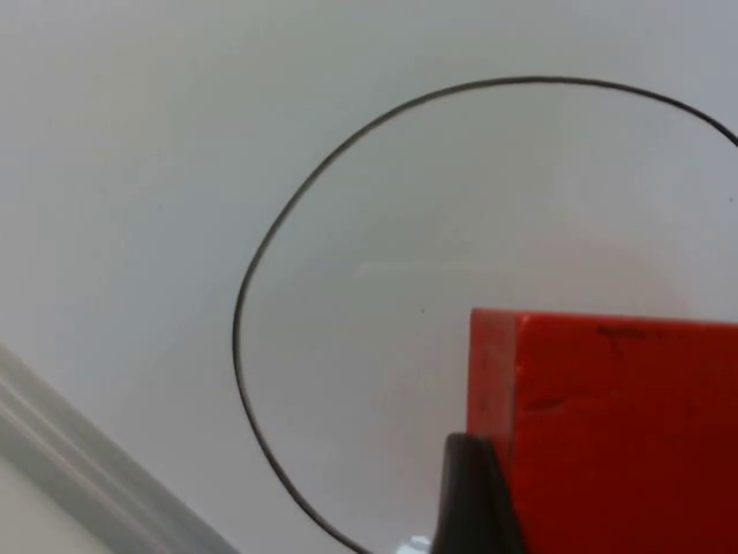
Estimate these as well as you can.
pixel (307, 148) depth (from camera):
15 centimeters
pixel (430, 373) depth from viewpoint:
15 centimeters
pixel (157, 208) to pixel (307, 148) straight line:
3 centimeters
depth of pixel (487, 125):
15 centimeters
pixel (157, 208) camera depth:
15 centimeters
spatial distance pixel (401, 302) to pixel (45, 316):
8 centimeters
